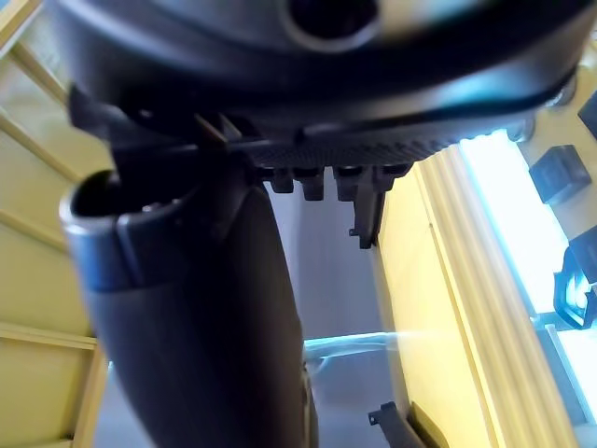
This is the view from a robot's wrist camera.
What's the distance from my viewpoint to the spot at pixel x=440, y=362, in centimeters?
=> Roughly 24.5 cm.
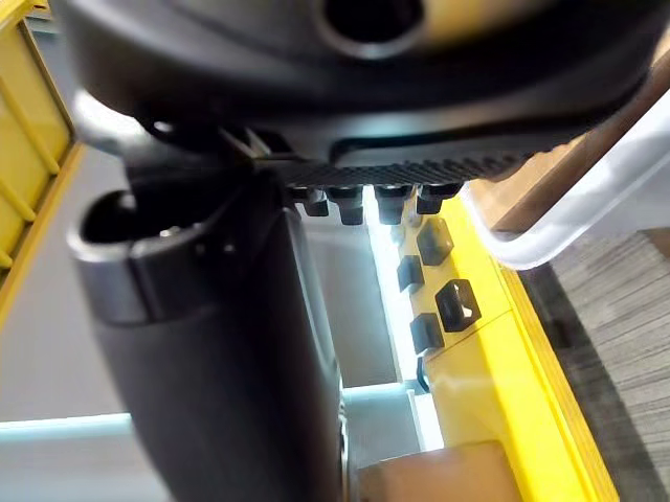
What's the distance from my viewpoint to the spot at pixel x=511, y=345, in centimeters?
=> Roughly 66.3 cm.
